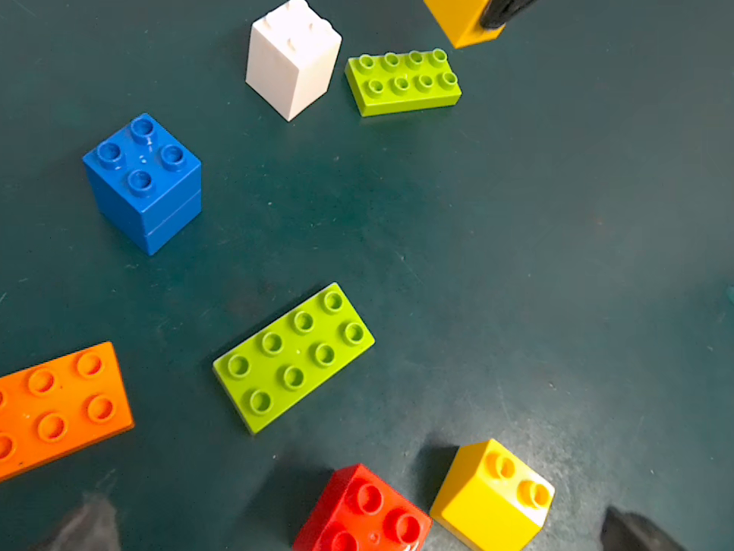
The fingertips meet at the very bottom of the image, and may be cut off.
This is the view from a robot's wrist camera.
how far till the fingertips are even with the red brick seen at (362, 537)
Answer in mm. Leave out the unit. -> 47
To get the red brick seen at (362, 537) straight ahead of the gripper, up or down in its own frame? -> down
